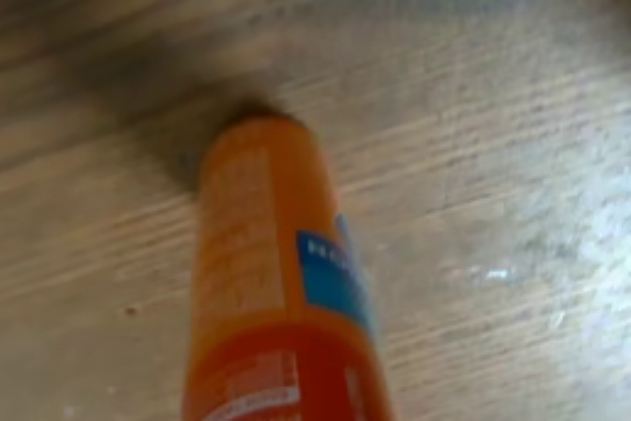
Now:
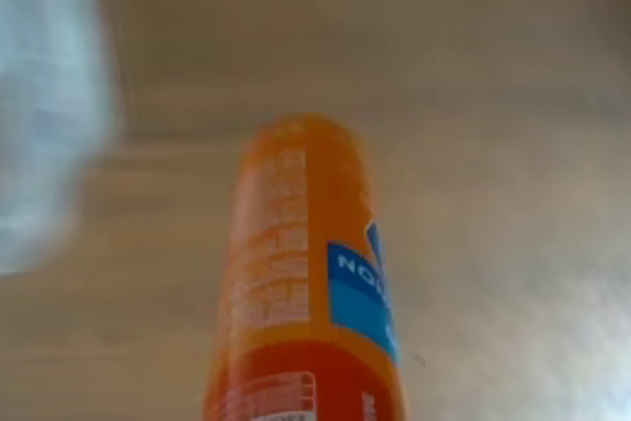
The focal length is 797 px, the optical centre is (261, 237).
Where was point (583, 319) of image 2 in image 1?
[489, 313]
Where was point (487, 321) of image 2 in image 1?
hidden
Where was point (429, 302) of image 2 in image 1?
hidden
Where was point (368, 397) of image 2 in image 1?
on the gripper
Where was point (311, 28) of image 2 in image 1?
out of view
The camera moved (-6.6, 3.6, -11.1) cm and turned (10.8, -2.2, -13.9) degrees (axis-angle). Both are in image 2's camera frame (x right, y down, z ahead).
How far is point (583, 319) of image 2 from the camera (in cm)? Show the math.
Same point in image 1: (489, 313)
Lens distortion: small
Without the rotation = (489, 313) rotated by (-10.8, 2.2, 13.9) degrees = (488, 530)
Parallax in y = 530 - 319 = 211 px
Pixels from centre = 530 - 237 = 293 px
Depth = (focal length * move down - pixels from centre * move ahead) / parallax = (797 * 3.6 - 293 * (-11.1)) / 211 = (2869.2 - (-3252.3)) / 211 = 6121.5 / 211 = 29.0 cm
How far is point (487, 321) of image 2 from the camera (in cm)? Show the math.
Same point in image 1: hidden, so can't triangulate
Depth ≈ 29.2 cm
